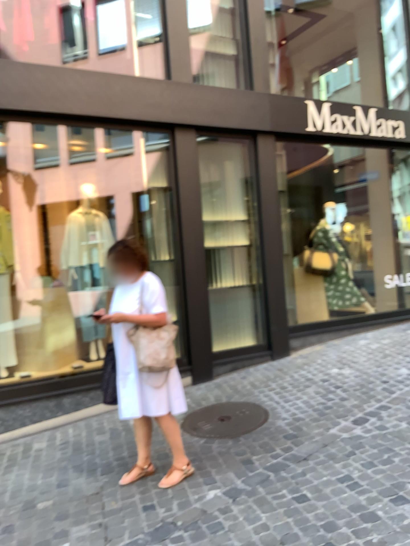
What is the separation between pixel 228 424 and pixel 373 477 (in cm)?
138

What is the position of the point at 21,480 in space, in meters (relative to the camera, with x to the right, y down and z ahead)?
(-1.32, 1.49, 3.30)

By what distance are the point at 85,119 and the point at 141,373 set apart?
2.79m

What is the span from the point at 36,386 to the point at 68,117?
8.35ft

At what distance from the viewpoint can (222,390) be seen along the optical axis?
4602 millimetres

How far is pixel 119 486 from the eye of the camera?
299 centimetres

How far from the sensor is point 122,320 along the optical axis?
2932 millimetres

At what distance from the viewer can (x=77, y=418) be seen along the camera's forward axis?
429 centimetres

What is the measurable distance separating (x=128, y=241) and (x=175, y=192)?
199 cm

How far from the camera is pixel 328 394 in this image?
4094 mm

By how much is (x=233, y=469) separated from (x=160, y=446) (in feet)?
2.15

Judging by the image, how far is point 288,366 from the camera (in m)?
4.99

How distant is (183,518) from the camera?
258cm

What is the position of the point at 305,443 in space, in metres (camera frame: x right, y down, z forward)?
(0.69, 1.20, 3.23)

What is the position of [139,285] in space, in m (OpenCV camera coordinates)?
(-0.43, 0.09, 2.96)

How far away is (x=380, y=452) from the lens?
2908mm

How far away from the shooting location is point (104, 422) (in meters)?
4.12
